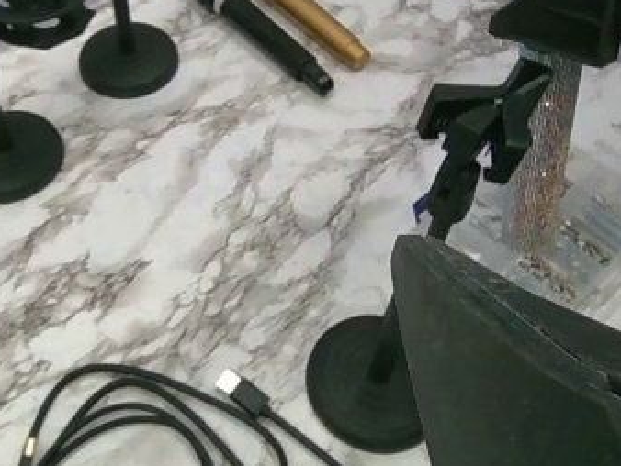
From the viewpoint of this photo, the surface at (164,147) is 0.708 m away.
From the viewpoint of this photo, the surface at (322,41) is 0.796 m away.
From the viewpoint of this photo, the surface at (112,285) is 0.618 m away.
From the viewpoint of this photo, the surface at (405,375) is 0.586 m away.
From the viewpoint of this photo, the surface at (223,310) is 0.616 m away.
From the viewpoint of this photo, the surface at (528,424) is 0.093 m away.
